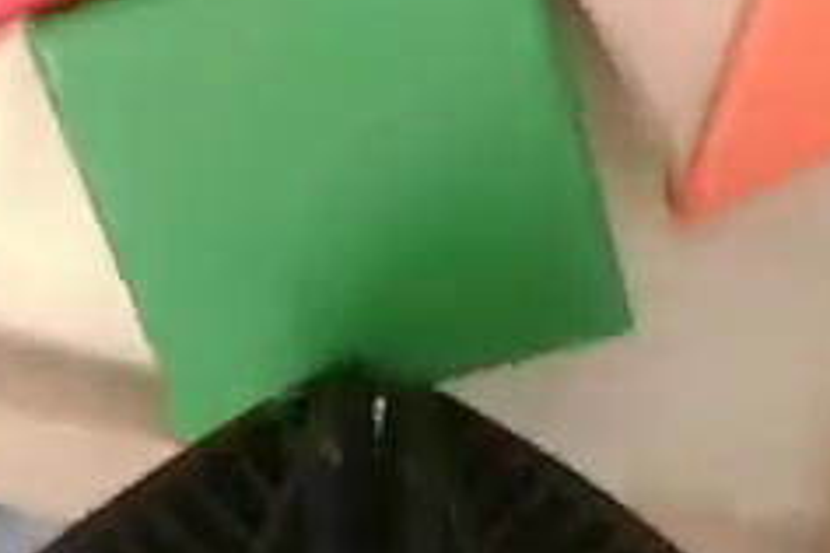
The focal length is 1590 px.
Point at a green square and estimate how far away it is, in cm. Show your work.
Position in the image: (327, 134)
Opposite edges: (114, 243), (573, 94)
Size in the image = √((573 − 114)² + (243 − 94)²) = 483 px
Physical size ≈ 3.6 cm
Distance from the camera = focal length × physical size / size in the image = 1590 × 3.6 / 483 = 11.9 cm
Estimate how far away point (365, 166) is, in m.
0.116
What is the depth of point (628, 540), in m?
0.105
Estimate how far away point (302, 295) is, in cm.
12.0
